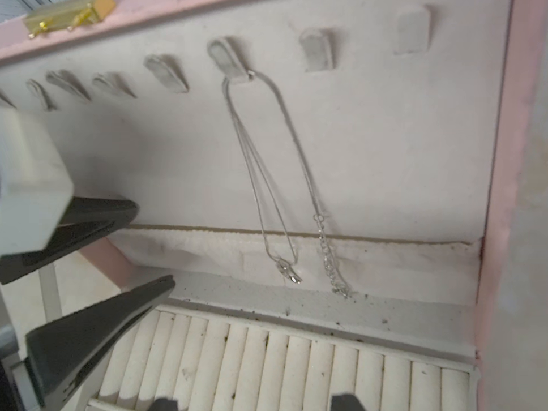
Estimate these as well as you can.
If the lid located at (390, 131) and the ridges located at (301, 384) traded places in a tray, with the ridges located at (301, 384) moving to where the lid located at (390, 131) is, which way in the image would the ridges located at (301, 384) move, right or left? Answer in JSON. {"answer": "right"}
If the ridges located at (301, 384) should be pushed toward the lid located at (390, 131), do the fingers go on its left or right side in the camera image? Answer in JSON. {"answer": "left"}
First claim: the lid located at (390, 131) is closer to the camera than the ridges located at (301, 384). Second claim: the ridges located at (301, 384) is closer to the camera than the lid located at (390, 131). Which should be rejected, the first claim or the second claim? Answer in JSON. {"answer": "the second claim"}
